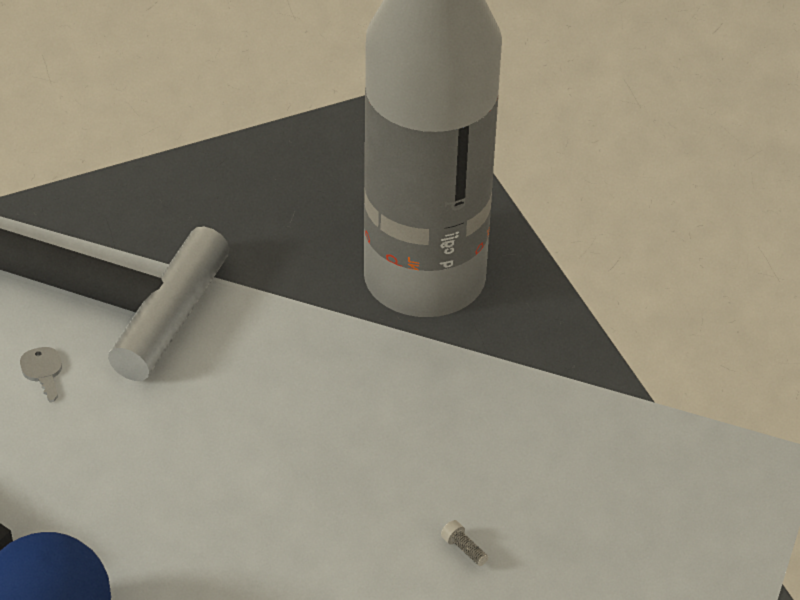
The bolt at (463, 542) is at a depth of 1.15 m.
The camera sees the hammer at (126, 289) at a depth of 1.26 m.
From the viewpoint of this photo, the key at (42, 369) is 1.24 m away.
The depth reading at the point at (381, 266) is 1.26 m.
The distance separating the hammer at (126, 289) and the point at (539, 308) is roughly 0.25 m.
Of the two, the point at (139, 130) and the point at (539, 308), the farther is the point at (139, 130).
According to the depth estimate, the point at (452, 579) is 1.14 m from the camera.
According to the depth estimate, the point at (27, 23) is 2.91 m from the camera.
